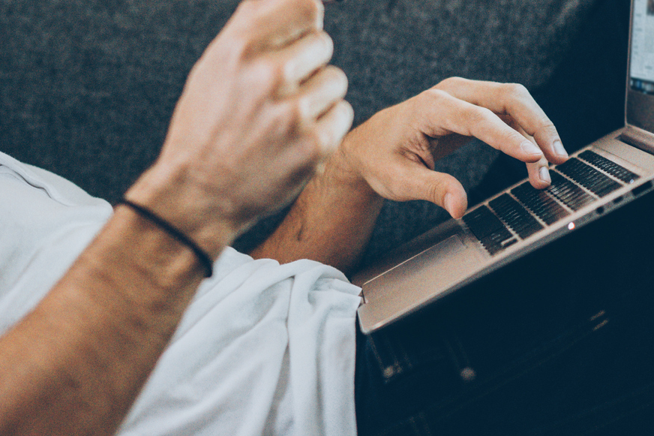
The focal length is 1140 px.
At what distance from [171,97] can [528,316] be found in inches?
23.5

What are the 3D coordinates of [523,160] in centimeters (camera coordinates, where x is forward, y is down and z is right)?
(102, -5, 17)

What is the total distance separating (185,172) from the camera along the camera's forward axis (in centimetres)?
69

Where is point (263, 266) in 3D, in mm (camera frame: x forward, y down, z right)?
(999, 42, -56)

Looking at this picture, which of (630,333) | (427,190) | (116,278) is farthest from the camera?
(427,190)

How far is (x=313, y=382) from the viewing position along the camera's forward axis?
90 centimetres

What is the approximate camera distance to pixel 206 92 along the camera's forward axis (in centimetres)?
69

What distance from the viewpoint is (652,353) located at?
0.87m

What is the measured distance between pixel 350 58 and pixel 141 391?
0.71 meters

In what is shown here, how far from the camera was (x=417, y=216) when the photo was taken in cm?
127

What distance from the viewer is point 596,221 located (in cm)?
91

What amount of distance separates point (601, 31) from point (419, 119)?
29 cm

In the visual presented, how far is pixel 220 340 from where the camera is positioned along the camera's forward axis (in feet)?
3.01

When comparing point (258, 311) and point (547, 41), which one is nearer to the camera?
point (258, 311)

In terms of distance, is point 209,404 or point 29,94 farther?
point 29,94

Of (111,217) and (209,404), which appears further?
(209,404)

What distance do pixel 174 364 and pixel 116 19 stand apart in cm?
59

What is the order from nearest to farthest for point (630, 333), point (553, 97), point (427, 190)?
point (630, 333)
point (427, 190)
point (553, 97)

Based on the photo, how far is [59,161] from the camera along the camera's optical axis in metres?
1.35

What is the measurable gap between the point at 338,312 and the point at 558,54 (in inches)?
19.3

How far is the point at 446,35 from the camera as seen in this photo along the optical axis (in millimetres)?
1323

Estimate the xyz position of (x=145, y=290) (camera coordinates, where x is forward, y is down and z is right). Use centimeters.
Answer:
(68, 4, -11)

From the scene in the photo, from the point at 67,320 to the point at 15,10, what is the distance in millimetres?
790
